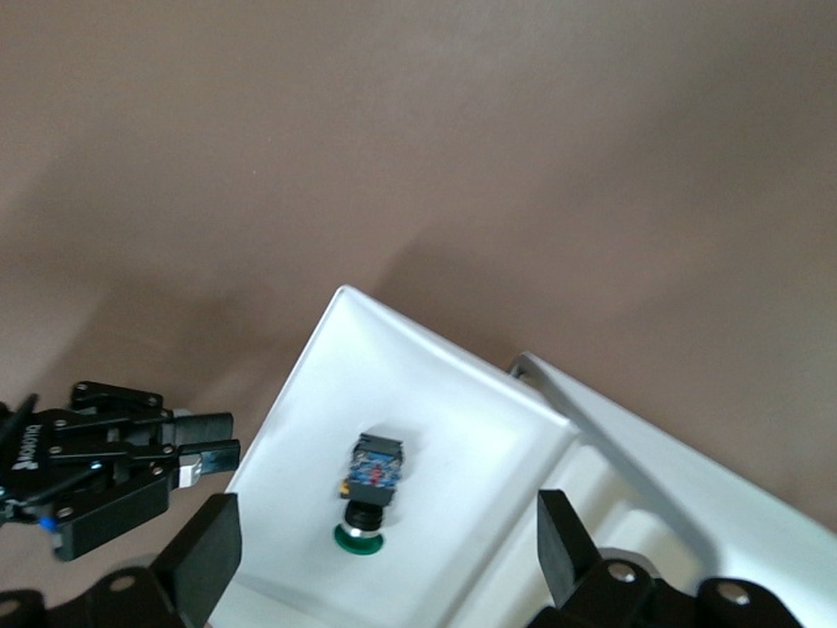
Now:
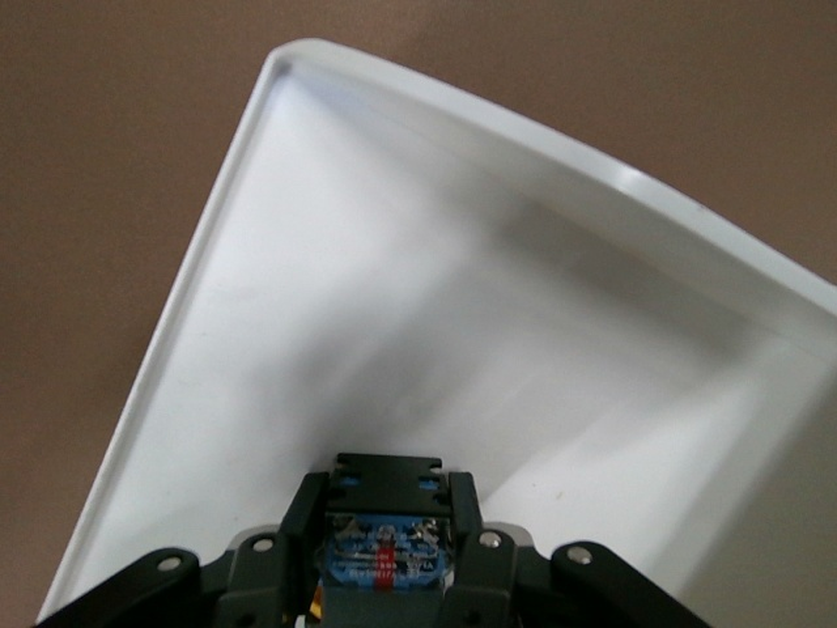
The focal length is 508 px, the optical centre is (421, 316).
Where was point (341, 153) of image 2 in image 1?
[361, 318]
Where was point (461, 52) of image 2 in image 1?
[426, 252]
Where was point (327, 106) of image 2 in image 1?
[357, 303]
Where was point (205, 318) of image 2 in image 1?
[306, 374]
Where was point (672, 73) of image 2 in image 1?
[534, 264]
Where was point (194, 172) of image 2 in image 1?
[298, 299]
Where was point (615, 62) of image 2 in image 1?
[504, 258]
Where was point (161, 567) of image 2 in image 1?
on the gripper
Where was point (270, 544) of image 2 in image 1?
on the gripper
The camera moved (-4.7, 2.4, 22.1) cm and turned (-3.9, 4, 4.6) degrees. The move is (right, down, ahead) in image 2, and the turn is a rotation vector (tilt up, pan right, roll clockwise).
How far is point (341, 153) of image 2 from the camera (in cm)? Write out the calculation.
In image 1: (361, 318)
Lens distortion: small
With the camera's turn undone = (361, 318) rotated by (3.9, -4, -4.6) degrees = (324, 290)
Parallax in y = 290 - 153 = 137 px
Pixels from centre = 290 - 316 = -26 px
Depth = (focal length * move down - pixels from centre * move ahead) / parallax = (508 * 2.4 - (-26) * 22.1) / 137 = (1219.2 - (-574.6)) / 137 = 1793.8 / 137 = 13.1 cm
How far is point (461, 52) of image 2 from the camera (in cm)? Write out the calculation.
In image 1: (426, 252)
Lens distortion: small
With the camera's turn undone = (426, 252) rotated by (3.9, -4, -4.6) degrees = (384, 218)
Parallax in y = 218 - 52 = 166 px
Pixels from centre = 218 - 316 = -98 px
Depth = (focal length * move down - pixels from centre * move ahead) / parallax = (508 * 2.4 - (-98) * 22.1) / 166 = (1219.2 - (-2165.8)) / 166 = 3385 / 166 = 20.4 cm
